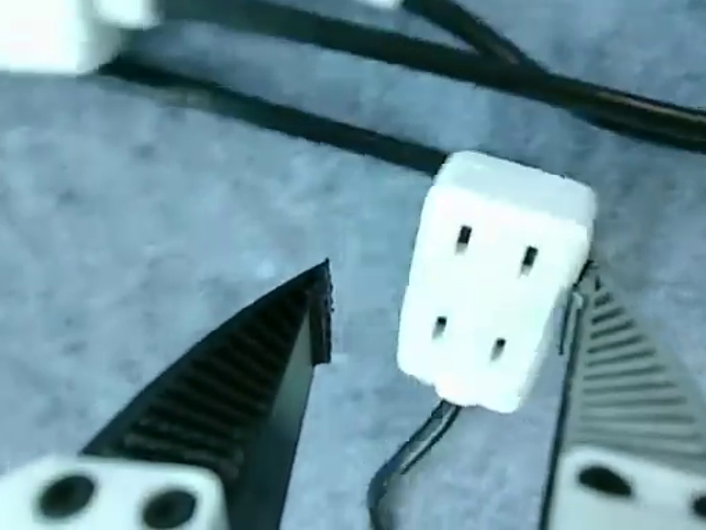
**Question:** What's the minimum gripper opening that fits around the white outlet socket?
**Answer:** 2.8 centimeters

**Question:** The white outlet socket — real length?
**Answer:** 5.2 centimeters

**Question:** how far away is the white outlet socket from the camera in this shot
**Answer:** 11.5 centimeters

